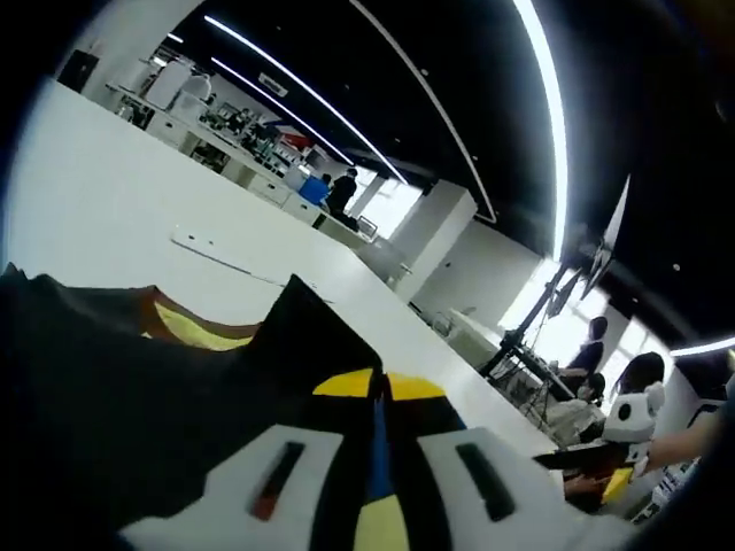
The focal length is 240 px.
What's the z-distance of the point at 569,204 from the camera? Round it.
2.3 m.
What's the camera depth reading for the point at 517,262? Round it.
4.2 m.
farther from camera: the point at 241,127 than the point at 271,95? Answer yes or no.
No.
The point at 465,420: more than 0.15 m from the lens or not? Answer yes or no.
Yes.
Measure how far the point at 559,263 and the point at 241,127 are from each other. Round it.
6.7 m.
